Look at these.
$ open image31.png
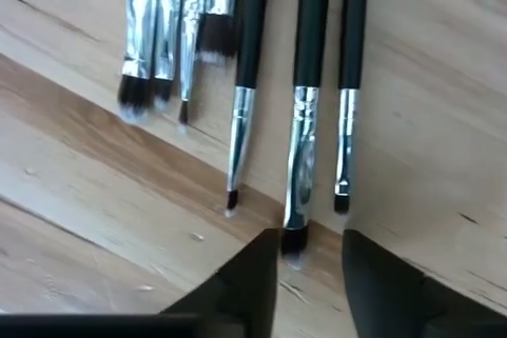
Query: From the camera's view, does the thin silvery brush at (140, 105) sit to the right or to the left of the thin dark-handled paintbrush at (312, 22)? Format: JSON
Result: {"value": "left"}
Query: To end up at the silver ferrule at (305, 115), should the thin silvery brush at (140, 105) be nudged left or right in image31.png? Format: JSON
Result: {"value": "right"}
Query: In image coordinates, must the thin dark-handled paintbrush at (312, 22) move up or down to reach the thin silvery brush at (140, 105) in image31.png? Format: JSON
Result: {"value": "down"}
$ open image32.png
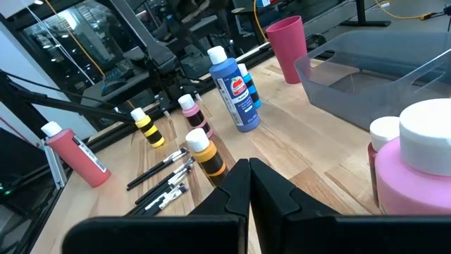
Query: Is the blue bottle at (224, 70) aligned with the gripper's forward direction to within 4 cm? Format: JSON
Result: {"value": true}
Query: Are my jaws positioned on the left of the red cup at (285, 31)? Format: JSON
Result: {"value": true}
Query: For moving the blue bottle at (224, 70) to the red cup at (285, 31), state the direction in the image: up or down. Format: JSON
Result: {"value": "up"}
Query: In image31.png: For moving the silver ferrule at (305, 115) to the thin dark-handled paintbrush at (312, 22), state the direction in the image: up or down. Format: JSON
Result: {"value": "up"}
